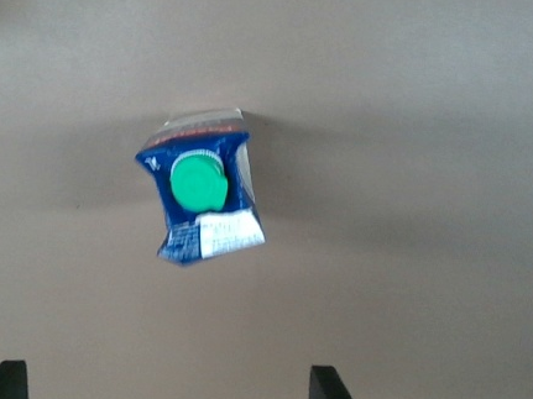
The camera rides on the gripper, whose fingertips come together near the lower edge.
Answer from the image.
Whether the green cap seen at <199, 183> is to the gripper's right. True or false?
true
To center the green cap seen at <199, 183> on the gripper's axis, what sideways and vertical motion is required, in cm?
right by 1.0 cm, then up by 6.8 cm
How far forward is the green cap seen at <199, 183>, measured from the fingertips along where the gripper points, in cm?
11.4 cm
